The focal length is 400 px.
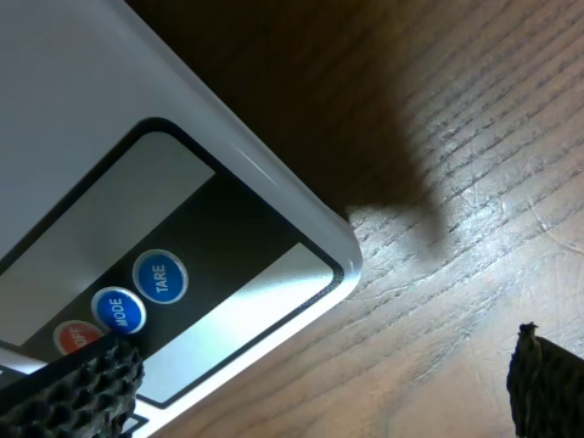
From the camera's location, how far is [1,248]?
79 mm

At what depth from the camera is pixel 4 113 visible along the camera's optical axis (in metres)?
0.065

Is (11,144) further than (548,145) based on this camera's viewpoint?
No

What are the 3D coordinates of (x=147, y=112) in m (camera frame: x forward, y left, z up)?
(0.067, 0.024, 0.018)

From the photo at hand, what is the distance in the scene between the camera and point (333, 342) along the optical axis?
4.91 inches

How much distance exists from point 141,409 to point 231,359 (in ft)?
0.100

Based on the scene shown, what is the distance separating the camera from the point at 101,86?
0.212ft

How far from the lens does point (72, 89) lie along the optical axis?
0.064 m

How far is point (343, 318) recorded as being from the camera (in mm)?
120

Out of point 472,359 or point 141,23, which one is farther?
point 472,359

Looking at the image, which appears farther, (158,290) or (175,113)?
(158,290)

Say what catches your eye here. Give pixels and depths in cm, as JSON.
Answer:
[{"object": "scale", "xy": [57, 122], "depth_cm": 6.7}]

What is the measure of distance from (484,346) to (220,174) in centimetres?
10.9

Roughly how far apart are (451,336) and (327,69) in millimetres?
93

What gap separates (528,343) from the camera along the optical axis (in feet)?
0.283

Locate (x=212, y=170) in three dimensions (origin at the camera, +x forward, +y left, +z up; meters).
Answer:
(0.074, 0.014, 0.009)

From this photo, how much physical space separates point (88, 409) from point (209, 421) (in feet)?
0.211

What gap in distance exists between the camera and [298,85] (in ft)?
0.285
